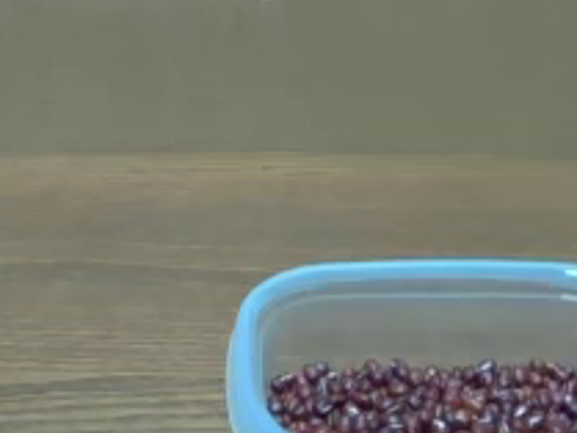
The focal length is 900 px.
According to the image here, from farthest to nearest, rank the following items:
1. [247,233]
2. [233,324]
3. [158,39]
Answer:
1. [158,39]
2. [247,233]
3. [233,324]

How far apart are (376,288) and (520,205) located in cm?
24.1

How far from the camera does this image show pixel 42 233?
1.702 feet

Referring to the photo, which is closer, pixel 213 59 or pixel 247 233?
pixel 247 233

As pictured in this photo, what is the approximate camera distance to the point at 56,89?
0.60m

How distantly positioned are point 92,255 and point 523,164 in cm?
29.9

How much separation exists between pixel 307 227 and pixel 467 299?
7.41 inches

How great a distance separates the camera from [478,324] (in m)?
0.36

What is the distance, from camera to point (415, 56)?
60.5 centimetres

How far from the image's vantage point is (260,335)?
0.33 meters

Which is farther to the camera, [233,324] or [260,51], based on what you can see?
[260,51]

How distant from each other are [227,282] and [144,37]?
200 mm

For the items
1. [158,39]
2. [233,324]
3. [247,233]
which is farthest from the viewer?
[158,39]

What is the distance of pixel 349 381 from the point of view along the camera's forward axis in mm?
349

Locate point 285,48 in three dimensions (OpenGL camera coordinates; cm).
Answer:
(-0.3, 11.2, -59.8)

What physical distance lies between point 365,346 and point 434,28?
30.0 centimetres

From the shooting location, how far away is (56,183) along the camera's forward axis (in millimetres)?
576

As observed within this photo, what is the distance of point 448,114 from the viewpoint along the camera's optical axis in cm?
62.5

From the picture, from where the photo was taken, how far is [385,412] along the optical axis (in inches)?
12.90

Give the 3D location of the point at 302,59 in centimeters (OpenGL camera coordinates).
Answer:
(0.8, 10.5, -60.1)

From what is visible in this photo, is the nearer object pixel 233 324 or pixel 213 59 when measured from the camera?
pixel 233 324

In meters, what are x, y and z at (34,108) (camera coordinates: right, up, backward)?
(-0.177, 0.075, -0.608)

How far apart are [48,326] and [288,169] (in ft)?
0.74
